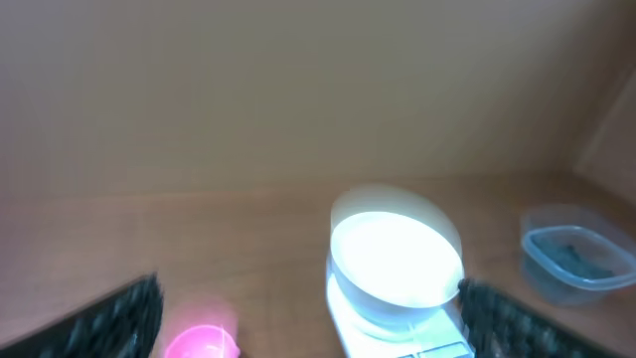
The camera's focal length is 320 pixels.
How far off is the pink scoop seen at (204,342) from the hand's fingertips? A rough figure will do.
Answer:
approximately 34 centimeters
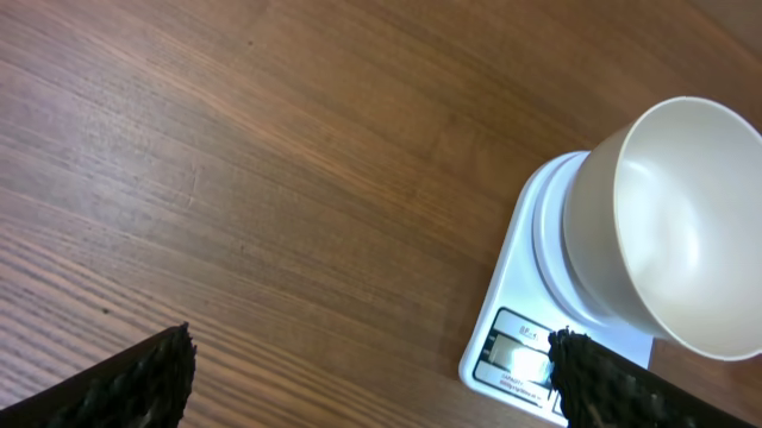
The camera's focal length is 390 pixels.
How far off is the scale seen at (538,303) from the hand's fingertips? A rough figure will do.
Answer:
approximately 23 centimeters
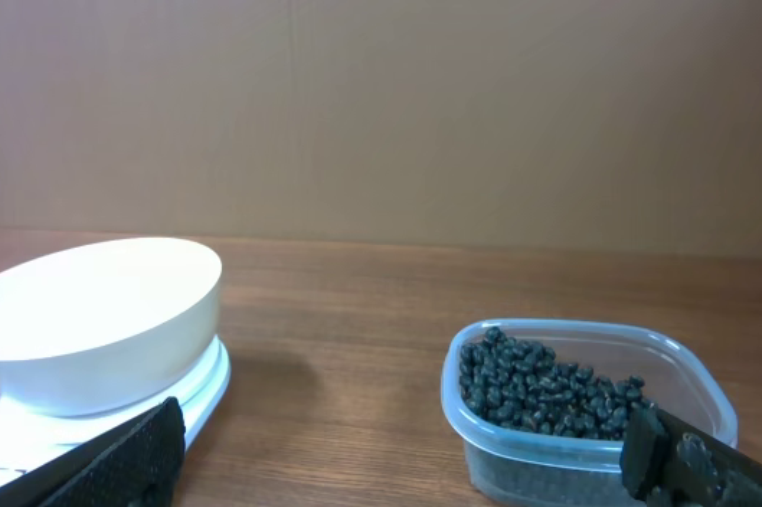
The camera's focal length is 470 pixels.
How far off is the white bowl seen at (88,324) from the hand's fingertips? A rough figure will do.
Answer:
approximately 38 centimeters
